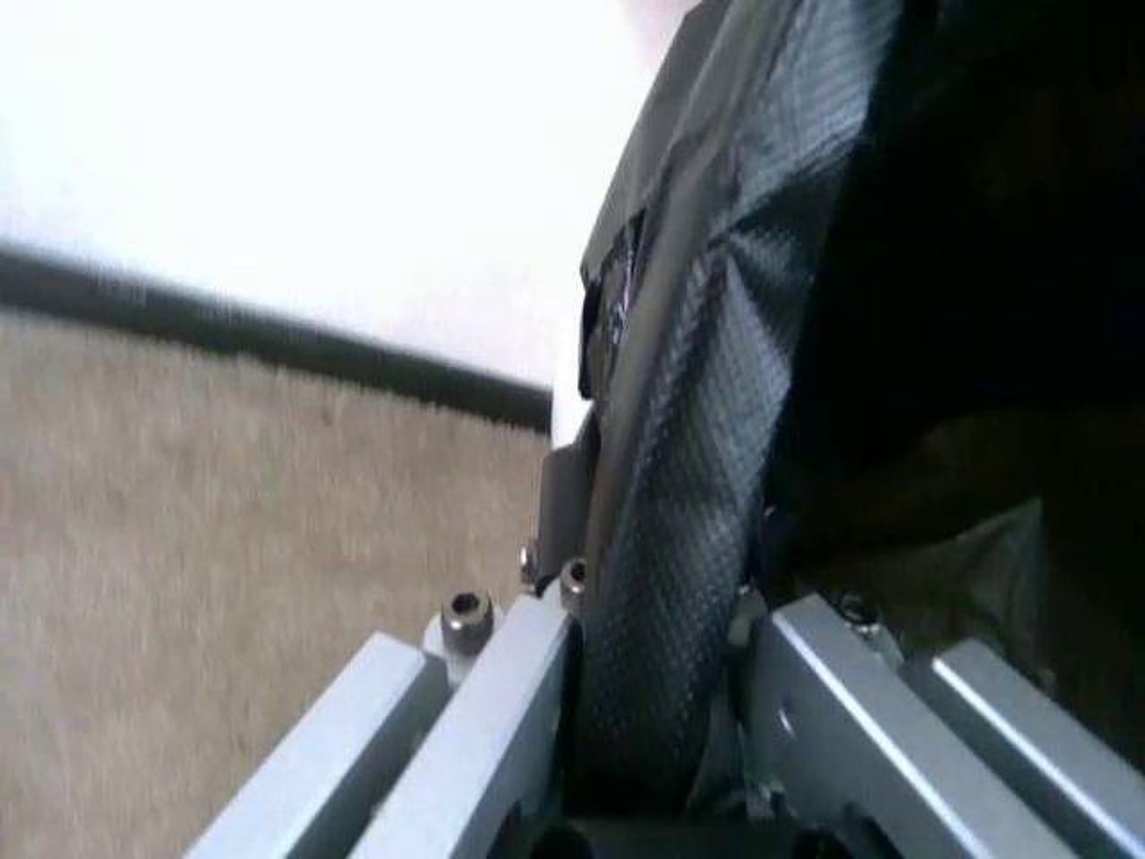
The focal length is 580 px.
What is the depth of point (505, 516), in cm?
58.5
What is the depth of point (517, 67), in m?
0.37
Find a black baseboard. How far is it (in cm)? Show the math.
Position in the image: (49, 287)
Endpoints: (269, 363), (279, 319)
Apparent size = sqrt((279 - 269)^2 + (363 - 319)^2) = 45 px
True size: about 3.8 cm
Depth = focal length * true size / apparent size = 580 * 3.8 / 45 = 49.0 cm
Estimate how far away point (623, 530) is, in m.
0.08
